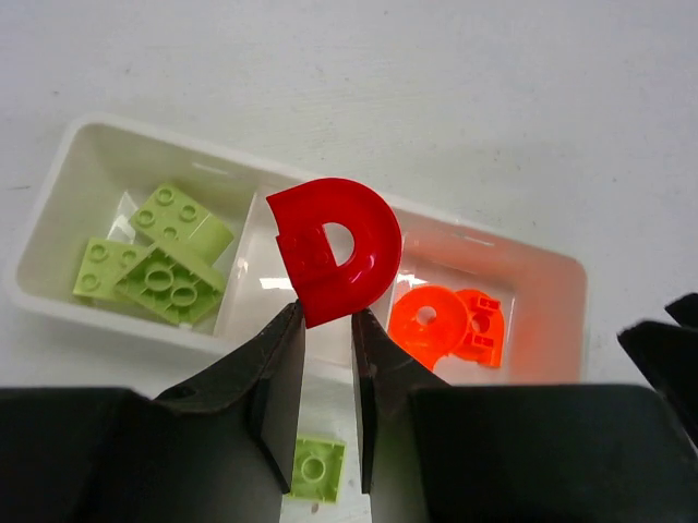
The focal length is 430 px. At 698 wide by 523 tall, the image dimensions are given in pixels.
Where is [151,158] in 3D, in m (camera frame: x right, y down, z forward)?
(-0.105, -0.057, 0.222)

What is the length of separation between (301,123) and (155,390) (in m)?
0.192

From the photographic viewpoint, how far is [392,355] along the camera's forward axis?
9.6 cm

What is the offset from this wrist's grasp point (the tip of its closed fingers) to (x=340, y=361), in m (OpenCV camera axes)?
(-0.001, 0.041, 0.110)

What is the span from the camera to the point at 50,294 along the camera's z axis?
0.662ft

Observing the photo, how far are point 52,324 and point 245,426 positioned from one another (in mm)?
230

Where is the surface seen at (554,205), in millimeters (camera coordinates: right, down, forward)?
(154, -47, 321)

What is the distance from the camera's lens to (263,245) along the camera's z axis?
264 millimetres

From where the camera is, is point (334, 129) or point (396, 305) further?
point (334, 129)

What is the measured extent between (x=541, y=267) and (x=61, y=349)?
0.281 m

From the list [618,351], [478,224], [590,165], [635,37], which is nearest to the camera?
[478,224]

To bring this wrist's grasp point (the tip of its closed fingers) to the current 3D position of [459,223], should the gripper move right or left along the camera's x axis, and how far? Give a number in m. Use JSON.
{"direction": "right", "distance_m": 0.064}

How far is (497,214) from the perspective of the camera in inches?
12.17

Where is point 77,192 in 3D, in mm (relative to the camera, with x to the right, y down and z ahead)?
(-136, -38, 210)

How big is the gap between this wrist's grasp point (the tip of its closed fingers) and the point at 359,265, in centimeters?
2.2

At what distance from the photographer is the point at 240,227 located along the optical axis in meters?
0.263

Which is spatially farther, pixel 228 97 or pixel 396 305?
pixel 228 97

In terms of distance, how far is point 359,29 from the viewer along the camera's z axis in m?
0.319

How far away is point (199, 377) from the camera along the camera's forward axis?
0.279 ft

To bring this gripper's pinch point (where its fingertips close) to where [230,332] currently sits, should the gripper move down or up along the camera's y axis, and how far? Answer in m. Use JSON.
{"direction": "down", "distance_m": 0.022}

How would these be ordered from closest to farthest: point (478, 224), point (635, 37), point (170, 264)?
point (170, 264) < point (478, 224) < point (635, 37)

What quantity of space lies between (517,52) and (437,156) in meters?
0.126

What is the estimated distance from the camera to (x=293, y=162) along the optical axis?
0.285 metres

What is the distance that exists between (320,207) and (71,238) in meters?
0.149

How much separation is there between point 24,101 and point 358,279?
10.13 inches

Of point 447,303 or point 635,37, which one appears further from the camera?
point 635,37

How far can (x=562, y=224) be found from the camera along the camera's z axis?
31.9 centimetres
